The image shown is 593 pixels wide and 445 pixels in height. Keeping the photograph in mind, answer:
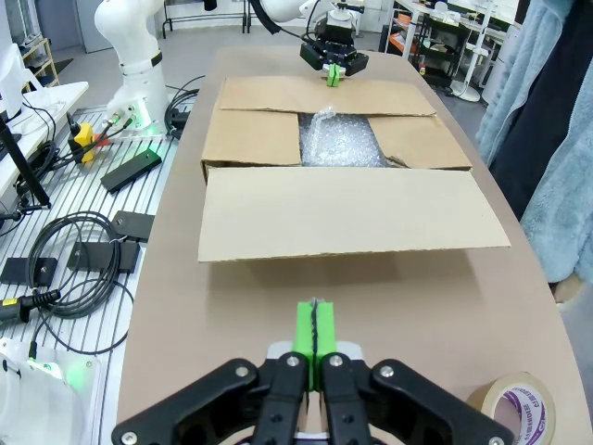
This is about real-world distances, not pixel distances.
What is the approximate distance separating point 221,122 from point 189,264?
0.635 ft

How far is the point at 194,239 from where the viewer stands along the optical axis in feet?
1.407

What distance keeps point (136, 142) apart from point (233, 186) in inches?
23.38

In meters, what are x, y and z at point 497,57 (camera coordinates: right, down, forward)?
(1.908, -1.639, 2.429)

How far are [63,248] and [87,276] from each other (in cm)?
11.0

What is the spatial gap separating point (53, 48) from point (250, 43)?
10.263 ft

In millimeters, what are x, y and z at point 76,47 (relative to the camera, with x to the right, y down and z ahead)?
(-3118, -2579, 3404)

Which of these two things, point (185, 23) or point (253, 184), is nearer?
point (253, 184)

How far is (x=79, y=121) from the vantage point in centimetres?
86.2

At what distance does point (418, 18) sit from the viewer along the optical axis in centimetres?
238.7

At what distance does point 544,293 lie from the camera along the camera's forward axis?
39.9 cm

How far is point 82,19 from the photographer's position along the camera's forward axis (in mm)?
2876

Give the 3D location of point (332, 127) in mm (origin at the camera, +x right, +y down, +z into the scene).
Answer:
(50, -144, 446)

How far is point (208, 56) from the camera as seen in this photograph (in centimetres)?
285.7

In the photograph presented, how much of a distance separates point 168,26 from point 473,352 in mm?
4497

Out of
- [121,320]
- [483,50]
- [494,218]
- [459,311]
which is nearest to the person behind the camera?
[494,218]

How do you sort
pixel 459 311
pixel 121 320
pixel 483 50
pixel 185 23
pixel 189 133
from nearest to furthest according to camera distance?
pixel 459 311 < pixel 121 320 < pixel 189 133 < pixel 483 50 < pixel 185 23

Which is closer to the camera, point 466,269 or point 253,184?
point 253,184

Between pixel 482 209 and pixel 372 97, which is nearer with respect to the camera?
pixel 482 209

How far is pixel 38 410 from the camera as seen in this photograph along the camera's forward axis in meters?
0.284

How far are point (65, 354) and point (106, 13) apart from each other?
0.675m

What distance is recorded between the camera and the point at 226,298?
1.241ft

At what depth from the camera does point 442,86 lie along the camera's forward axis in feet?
8.934
